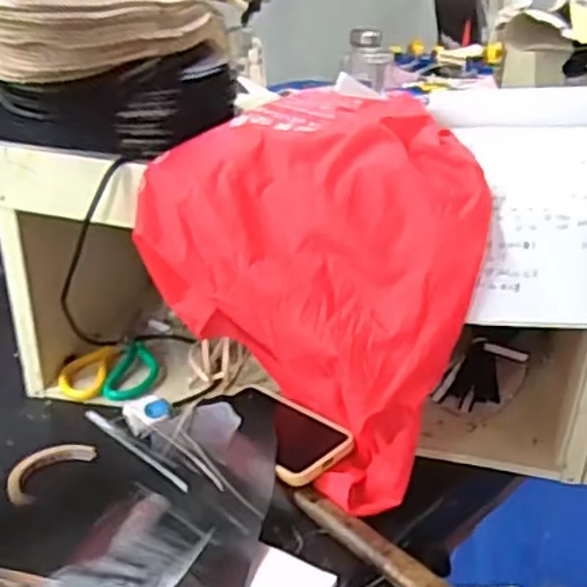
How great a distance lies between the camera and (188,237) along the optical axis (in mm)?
660

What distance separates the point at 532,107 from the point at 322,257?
29.7cm

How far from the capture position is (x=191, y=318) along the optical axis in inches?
27.97

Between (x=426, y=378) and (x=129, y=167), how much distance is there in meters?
0.32

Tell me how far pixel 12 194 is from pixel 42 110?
0.11m

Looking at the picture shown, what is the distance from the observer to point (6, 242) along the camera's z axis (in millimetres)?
752

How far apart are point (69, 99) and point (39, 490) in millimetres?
341

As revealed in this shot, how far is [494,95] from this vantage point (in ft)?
2.57

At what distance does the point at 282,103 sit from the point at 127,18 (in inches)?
6.16

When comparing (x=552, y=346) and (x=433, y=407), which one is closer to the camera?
(x=433, y=407)

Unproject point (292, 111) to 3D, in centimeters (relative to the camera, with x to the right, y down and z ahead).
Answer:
(0.0, -17.1, 73.1)

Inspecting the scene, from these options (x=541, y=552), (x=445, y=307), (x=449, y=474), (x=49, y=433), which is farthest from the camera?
(x=541, y=552)

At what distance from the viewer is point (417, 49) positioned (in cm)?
201.3

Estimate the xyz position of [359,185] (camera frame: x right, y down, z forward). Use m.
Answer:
(0.055, -0.089, 0.637)

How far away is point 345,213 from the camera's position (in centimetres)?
63.5

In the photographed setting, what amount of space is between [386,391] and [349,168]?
0.19 meters

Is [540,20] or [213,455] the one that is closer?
[213,455]

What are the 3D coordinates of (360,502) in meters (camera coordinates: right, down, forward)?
(0.059, 0.185, 0.656)

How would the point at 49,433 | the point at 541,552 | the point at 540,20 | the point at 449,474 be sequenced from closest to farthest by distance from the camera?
the point at 449,474 < the point at 49,433 < the point at 541,552 < the point at 540,20

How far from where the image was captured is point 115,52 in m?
0.68

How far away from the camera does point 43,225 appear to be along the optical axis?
2.529 feet

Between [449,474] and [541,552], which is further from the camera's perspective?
[541,552]

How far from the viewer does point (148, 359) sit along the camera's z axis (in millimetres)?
875
